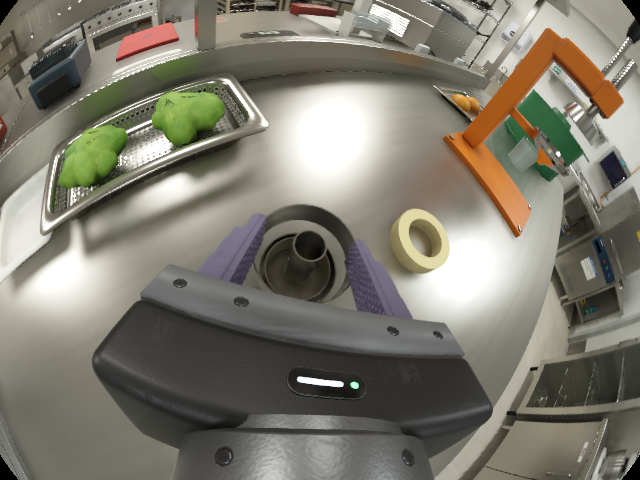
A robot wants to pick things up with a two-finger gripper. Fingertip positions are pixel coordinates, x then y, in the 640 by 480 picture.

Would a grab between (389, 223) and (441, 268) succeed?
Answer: Yes

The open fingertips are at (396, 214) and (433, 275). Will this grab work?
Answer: Yes

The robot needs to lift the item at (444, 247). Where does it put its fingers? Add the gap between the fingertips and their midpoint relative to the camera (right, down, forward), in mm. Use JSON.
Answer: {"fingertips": [[398, 214], [437, 272]], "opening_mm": 90, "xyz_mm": [124, 4, 275]}

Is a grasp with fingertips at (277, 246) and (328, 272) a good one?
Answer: Yes

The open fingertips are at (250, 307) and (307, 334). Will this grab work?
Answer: No

